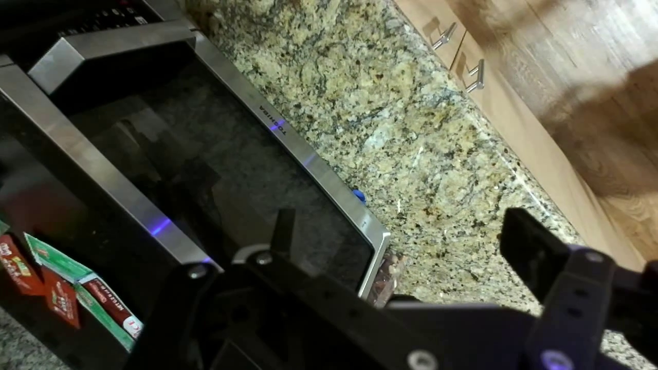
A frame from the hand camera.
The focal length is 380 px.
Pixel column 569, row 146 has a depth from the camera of 1.345m.
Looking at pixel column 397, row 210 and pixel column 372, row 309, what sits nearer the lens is pixel column 372, row 309.
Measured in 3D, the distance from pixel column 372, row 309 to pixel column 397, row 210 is 0.481m.
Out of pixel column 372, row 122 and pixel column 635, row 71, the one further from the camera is pixel column 635, row 71.
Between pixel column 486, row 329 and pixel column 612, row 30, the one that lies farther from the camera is pixel column 612, row 30.
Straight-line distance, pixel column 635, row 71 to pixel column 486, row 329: 1.472m.
